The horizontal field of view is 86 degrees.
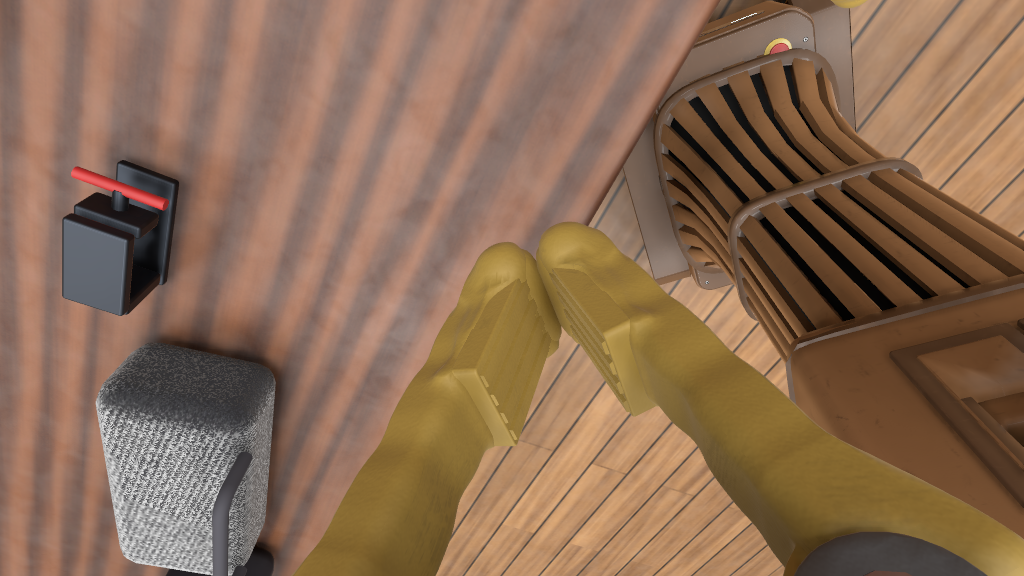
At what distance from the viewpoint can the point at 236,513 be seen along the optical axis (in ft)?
2.00

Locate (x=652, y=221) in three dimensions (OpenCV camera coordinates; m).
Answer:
(0.314, -0.148, 1.225)

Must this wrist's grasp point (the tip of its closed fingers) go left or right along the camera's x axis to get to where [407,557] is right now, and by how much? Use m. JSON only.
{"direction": "left", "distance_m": 0.025}

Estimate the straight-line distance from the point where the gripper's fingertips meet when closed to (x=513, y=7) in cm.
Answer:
35.2

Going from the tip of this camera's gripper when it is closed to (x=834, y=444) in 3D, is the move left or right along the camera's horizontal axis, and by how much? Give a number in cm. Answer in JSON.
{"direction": "right", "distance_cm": 2.9}

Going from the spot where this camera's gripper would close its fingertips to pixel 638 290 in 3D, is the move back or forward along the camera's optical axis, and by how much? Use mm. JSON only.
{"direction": "back", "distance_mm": 32}

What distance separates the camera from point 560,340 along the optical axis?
5.184 feet

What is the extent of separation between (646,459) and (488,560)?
0.82 m

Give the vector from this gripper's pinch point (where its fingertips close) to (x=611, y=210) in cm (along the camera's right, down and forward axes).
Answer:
(23.7, -18.9, 122.1)

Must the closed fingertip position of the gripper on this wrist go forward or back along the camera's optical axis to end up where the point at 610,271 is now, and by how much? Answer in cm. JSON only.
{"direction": "back", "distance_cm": 2.6}

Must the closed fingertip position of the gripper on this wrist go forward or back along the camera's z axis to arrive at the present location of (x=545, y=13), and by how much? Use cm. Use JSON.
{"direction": "forward", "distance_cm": 28.4}

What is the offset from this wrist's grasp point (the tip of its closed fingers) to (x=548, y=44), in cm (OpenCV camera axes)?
(2.0, -18.9, 29.5)

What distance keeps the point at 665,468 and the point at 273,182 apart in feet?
5.64

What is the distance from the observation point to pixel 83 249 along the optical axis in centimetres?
44.7

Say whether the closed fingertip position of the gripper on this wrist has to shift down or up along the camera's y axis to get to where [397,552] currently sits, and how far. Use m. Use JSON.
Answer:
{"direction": "down", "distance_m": 0.041}

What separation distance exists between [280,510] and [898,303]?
2.593 feet

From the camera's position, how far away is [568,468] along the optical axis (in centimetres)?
188.2

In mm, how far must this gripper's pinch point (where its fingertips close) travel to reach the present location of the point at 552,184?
371

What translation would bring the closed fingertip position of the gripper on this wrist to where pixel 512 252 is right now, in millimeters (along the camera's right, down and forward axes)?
(-9, -6, -14)

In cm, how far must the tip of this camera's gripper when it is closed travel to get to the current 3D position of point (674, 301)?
4.4
